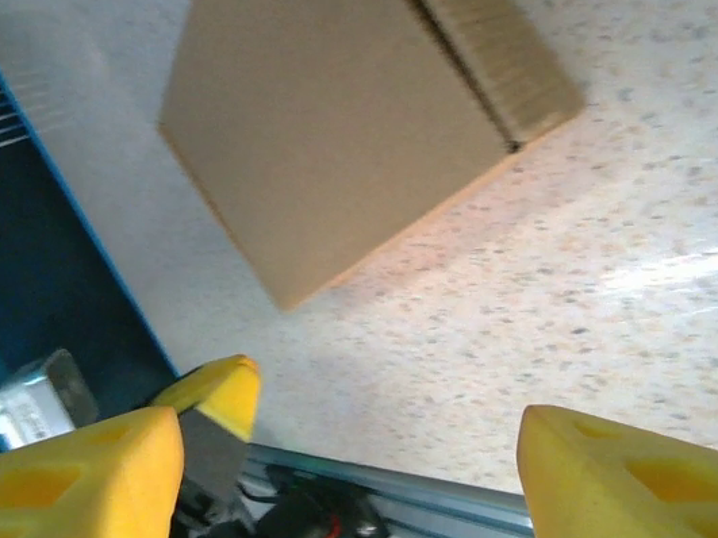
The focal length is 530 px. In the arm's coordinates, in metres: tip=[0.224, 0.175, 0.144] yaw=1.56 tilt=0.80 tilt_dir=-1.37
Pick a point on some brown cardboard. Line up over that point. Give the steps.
Brown cardboard: pixel (329, 116)
Spot straight below the gripper: (644, 172)
Offset right in the picture ≈ -0.101 m
Offset up in the picture ≈ 0.004 m
Picture right, in the arm's axes = (cos(yaw), sin(yaw)) = (cos(1.56), sin(1.56)) = (0.011, 1.000)
Picture up, in the arm's axes = (-sin(yaw), cos(yaw)) = (-1.000, 0.011)
Move = offset right · picture right + offset up · picture up = -0.101 · (0.011, 1.000) + 0.004 · (-1.000, 0.011) = (-0.005, -0.101) m
Target = tip + move = (0.224, 0.175) + (-0.005, -0.101) = (0.219, 0.074) m
Length of the move = √((-0.005)² + (-0.101)²) = 0.101 m
Lined up before moving (within 0.02 m)? 0.101 ≥ 0.02, so no
